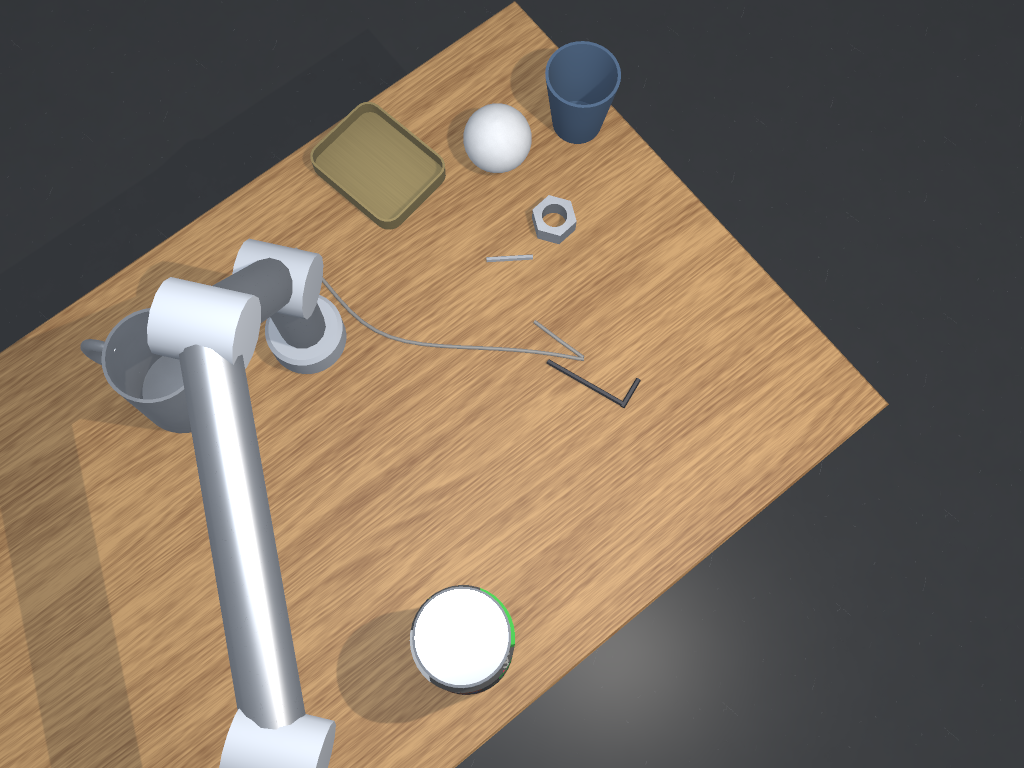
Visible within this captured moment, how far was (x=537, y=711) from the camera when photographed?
162.8 centimetres

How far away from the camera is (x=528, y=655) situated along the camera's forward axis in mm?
968

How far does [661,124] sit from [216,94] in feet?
2.54

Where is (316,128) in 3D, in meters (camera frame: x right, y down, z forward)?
(-0.337, -0.440, 1.898)

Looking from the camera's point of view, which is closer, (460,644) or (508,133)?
(460,644)

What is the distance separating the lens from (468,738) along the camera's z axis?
3.110 feet

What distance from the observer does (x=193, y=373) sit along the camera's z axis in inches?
28.77

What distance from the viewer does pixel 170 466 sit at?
101.3 centimetres

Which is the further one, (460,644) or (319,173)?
(319,173)

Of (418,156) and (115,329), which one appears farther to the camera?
(418,156)

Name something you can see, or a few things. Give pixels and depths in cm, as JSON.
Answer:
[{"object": "nut", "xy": [557, 208], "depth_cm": 107.9}, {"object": "jar", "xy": [462, 639], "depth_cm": 83.1}]

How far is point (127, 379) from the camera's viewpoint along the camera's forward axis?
988mm

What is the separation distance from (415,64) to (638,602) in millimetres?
1250

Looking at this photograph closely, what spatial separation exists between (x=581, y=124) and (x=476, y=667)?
0.53 m

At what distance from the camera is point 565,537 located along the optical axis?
99.8 centimetres

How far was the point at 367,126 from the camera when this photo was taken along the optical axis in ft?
3.65

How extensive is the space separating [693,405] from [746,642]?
748 millimetres

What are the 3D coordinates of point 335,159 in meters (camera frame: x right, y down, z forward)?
(-0.176, -0.224, 1.101)
